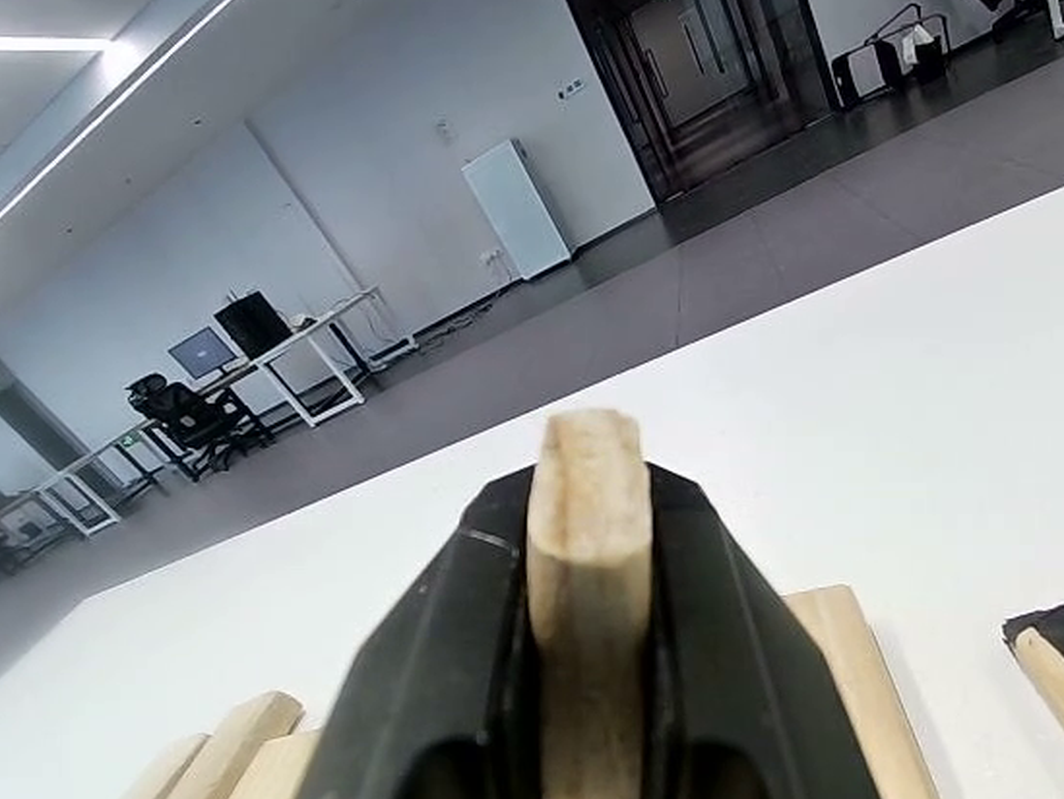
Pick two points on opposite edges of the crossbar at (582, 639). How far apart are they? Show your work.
Physical size ~ 1.2 cm
Edges: (535, 639), (644, 639)
Apparent size = 644 - 535 = 109 px
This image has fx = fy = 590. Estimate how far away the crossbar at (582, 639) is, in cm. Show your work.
Depth = focal length * physical size / apparent size = 590 * 1.2 / 109 = 6.5 cm
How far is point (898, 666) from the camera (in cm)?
16.7
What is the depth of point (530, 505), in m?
0.070
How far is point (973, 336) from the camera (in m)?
0.278
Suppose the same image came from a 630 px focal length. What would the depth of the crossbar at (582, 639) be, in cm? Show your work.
Depth = focal length * physical size / apparent size = 630 * 1.2 / 109 = 6.9 cm
